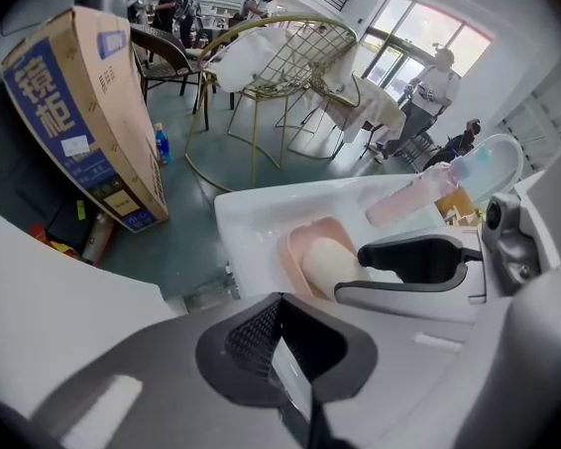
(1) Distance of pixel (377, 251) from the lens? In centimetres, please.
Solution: The depth is 13.4 centimetres.
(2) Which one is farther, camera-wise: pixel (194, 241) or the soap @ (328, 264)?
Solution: The farther one is pixel (194, 241).
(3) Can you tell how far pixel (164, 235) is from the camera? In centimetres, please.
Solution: Maybe 52.7 centimetres.
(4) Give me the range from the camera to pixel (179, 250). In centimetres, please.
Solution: The camera is 53.2 centimetres from pixel (179, 250).
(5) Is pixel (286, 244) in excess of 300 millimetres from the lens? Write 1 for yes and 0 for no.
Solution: 0
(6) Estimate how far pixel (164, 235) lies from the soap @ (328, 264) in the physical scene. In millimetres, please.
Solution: About 658 millimetres apart.
